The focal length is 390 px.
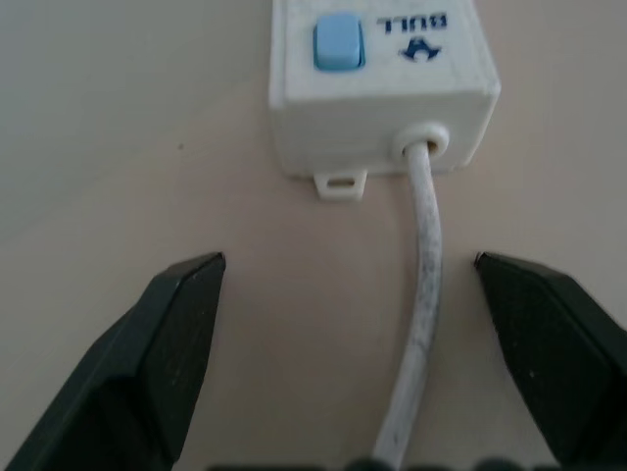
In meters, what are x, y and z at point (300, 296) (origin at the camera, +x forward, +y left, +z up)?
(0.102, 0.004, -0.016)

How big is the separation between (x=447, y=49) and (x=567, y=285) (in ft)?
0.204

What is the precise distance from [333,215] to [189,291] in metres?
0.051

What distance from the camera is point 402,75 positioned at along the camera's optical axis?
0.304 feet

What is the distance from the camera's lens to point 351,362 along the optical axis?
0.092 metres

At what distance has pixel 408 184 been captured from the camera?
4.56 inches

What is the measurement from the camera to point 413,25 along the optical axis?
0.327 feet

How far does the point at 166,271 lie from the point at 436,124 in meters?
0.074

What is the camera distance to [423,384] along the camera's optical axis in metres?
0.083

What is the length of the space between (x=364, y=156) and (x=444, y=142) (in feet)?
0.069

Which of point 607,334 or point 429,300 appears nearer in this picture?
point 607,334

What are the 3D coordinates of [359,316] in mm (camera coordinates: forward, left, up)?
(98, -11, -20)

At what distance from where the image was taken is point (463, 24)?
9.8 centimetres

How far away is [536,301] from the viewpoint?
0.242 feet

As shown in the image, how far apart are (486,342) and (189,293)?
0.068m

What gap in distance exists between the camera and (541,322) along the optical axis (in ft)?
0.237

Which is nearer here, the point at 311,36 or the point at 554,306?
the point at 554,306

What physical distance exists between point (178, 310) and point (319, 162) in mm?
56

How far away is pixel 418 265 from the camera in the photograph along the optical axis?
9.4cm

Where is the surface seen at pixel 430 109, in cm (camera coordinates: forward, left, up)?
(9.4, -2.9, 3.1)

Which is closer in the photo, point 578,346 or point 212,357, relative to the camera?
point 578,346
